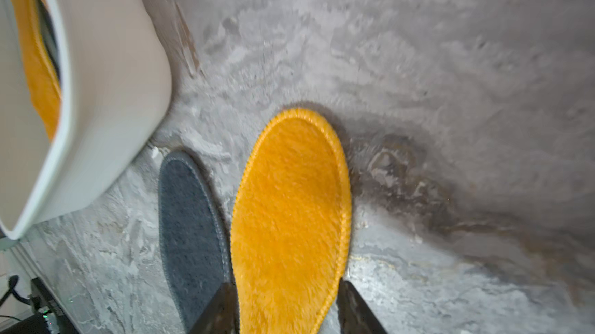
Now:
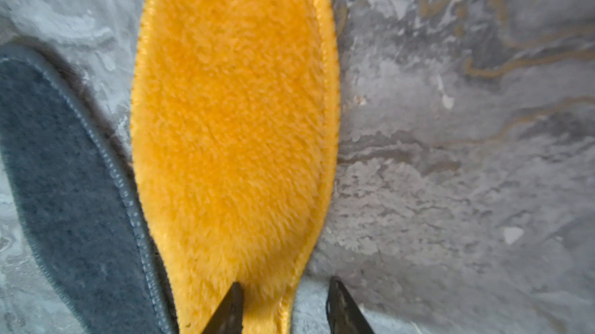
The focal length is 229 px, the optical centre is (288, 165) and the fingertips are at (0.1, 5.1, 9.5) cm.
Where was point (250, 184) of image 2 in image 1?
[294, 260]
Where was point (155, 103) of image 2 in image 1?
[248, 203]
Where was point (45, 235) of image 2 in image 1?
[172, 254]
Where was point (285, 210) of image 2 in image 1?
[313, 281]
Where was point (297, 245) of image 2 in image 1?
[319, 304]
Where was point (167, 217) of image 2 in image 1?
[245, 266]
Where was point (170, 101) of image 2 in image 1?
[256, 204]
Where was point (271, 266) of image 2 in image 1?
[302, 313]
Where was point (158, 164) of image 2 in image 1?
[245, 235]
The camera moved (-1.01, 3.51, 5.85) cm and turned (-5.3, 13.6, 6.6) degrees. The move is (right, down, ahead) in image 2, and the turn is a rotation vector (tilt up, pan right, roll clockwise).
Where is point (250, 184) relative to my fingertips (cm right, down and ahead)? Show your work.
In image 1: (294, 260)
Lens distortion: small, but non-square pixels can throw off triangulation
Depth ≈ 8.3 cm
Right of the camera = (x - centre x) × depth / focal length = (250 - 288) × 8.3 / 229 = -1.4 cm
Down from the camera = (y - centre y) × depth / focal length = (184 - 165) × 8.3 / 229 = 0.7 cm
From the fingertips = (right, down, depth) - fingertips = (-1.4, 0.7, 8.3) - (0.1, 5.1, 9.5) = (-1.5, -4.4, -1.2) cm
Between the fingers? no
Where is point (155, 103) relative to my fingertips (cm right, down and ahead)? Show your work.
In image 1: (248, 203)
Lens distortion: small, but non-square pixels can throw off triangulation
Depth ≈ 8.4 cm
Right of the camera ≈ -4.9 cm
Down from the camera ≈ -2.1 cm
From the fingertips = (right, down, depth) - fingertips = (-4.9, -2.1, 8.4) - (0.1, 5.1, 9.5) = (-5.0, -7.2, -1.1) cm
Between the fingers? no
